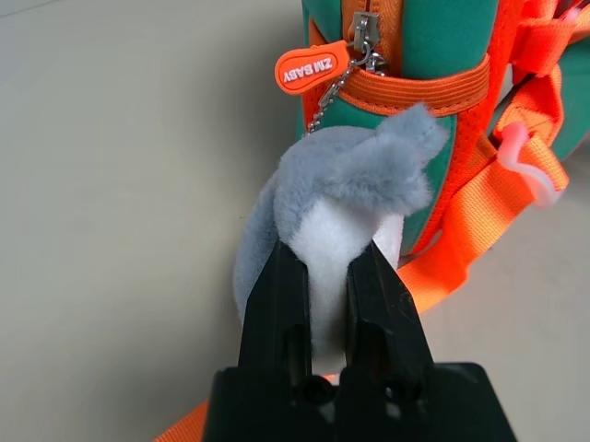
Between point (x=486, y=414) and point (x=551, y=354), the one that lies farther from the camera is point (x=551, y=354).
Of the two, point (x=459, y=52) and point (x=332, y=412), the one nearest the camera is point (x=332, y=412).
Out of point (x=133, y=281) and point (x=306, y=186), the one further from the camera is point (x=133, y=281).
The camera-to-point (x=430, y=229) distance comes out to 16.1 centimeters.
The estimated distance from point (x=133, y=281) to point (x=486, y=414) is 15.7 centimeters.
